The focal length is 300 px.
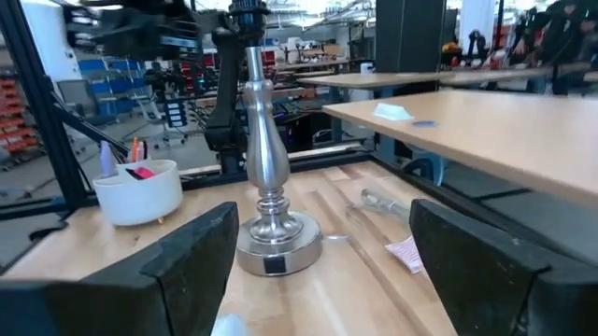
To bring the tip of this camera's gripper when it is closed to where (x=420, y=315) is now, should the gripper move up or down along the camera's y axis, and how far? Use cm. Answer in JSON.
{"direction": "down", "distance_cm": 13.4}

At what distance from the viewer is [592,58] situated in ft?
8.31

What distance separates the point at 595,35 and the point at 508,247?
362.8 centimetres

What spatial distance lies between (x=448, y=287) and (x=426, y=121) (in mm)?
881

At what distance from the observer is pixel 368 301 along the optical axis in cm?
33.4

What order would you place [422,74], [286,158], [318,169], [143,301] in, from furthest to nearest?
[422,74] → [318,169] → [286,158] → [143,301]

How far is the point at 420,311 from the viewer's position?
0.31 m

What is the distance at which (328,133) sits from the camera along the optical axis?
3600mm

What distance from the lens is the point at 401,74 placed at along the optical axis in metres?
2.45

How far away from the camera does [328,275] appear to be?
38.2cm

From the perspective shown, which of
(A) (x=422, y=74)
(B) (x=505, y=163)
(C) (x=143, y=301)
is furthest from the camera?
(A) (x=422, y=74)

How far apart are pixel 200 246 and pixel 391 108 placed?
993 mm

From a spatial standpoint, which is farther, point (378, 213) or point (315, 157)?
point (315, 157)

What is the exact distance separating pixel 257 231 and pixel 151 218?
0.25 metres

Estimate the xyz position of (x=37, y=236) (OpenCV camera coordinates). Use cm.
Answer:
(-50.6, 13.7, 58.4)

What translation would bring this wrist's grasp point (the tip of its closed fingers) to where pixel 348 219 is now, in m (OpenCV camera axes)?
(0.076, 0.071, 0.403)

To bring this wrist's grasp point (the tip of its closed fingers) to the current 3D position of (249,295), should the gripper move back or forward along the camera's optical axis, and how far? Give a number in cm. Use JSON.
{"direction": "forward", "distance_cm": 25.5}

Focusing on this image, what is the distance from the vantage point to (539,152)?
543 mm

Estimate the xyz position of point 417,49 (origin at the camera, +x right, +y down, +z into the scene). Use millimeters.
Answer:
(935, -915, 2332)

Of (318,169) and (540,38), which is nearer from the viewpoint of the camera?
(318,169)

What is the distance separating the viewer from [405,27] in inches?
94.33

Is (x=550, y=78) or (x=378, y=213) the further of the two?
(x=550, y=78)

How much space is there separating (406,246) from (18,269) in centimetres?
60.1

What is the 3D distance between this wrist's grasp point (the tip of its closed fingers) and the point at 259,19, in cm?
31.1

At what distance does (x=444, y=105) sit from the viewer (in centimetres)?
110.5

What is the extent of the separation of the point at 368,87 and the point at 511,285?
2039mm

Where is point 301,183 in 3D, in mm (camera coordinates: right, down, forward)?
(11, 38, 698)
